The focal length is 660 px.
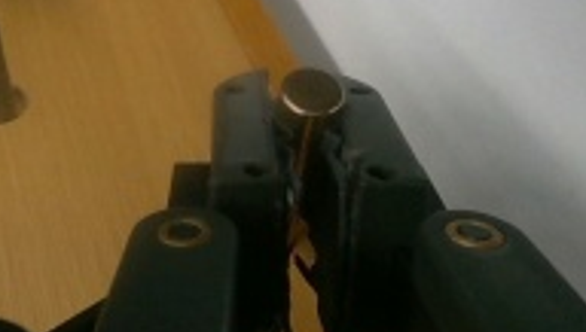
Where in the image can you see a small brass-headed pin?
(309, 95)

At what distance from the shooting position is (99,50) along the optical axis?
0.438 ft

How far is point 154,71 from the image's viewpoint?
5.17 inches

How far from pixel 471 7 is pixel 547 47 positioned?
1.8cm

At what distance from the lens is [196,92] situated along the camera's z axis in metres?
0.13

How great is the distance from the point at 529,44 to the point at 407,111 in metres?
0.03

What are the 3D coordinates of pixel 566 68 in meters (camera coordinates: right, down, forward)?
(0.052, -0.019, 0.132)

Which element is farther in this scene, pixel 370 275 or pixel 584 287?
pixel 584 287

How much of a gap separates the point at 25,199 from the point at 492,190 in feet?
0.28

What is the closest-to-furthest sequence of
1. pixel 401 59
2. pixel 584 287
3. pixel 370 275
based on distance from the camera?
pixel 370 275, pixel 584 287, pixel 401 59

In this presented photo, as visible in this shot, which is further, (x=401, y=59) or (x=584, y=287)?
(x=401, y=59)

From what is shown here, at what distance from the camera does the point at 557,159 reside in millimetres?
128

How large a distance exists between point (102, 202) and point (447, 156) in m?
0.07

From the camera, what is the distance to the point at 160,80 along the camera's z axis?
0.426ft

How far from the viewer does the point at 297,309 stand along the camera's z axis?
99mm

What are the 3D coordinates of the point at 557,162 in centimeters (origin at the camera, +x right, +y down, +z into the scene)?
(4.8, -0.1, 12.7)

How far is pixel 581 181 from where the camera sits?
12.5 cm

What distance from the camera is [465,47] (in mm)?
141
